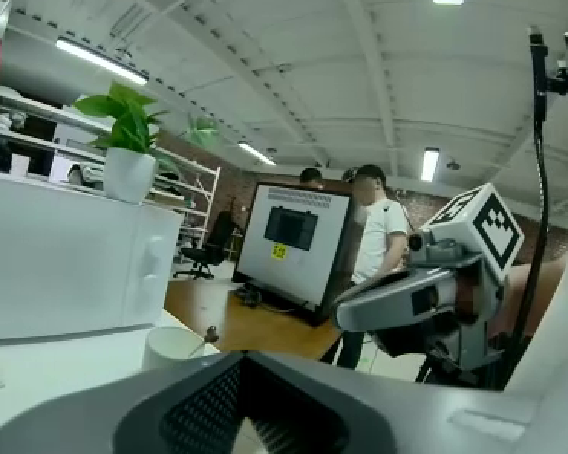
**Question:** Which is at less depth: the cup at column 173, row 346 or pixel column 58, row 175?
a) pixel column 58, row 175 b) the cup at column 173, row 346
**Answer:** b

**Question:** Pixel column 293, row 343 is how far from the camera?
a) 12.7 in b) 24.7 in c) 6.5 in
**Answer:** b

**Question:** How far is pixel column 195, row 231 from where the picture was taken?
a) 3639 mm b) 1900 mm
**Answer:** a

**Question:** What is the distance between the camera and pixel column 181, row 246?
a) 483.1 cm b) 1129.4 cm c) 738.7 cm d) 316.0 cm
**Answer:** d

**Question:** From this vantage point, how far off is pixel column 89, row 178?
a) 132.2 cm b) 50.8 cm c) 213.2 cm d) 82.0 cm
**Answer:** a

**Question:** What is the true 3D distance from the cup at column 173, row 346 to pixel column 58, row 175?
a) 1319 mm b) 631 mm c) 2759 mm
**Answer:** c

